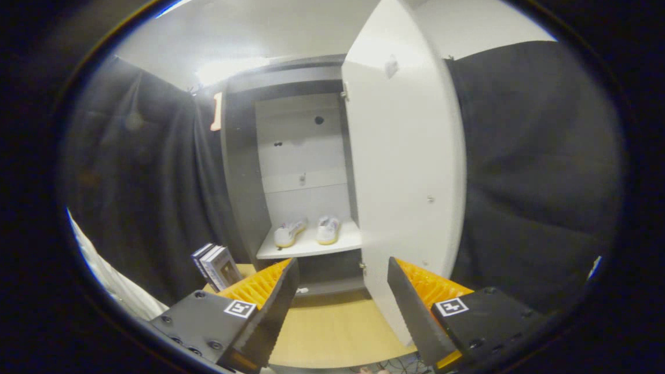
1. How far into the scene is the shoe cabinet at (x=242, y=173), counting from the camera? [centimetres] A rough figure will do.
Around 57 centimetres.
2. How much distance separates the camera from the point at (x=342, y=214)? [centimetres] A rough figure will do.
The camera is 82 centimetres from the point at (x=342, y=214).
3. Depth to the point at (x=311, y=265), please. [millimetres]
Roughly 759 millimetres from the viewpoint.
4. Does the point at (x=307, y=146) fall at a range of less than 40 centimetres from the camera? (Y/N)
N
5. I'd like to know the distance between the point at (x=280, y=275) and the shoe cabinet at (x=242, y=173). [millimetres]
Close to 533 millimetres.
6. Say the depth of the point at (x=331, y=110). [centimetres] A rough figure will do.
I'd say 75 centimetres.
